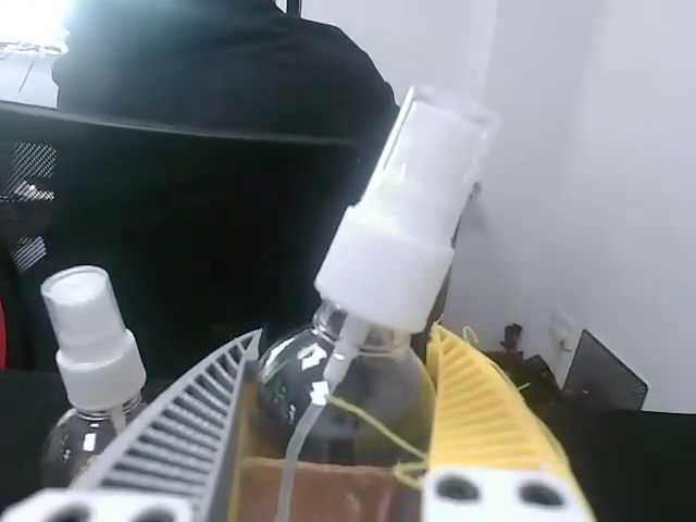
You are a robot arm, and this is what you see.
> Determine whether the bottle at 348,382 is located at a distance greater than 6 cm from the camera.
yes
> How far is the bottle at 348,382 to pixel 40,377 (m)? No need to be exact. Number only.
0.34
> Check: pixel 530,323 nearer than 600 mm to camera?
no
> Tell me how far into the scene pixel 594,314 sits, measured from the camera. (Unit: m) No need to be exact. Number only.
1.19
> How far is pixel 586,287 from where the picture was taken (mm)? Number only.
1206
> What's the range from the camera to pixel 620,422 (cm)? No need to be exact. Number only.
38
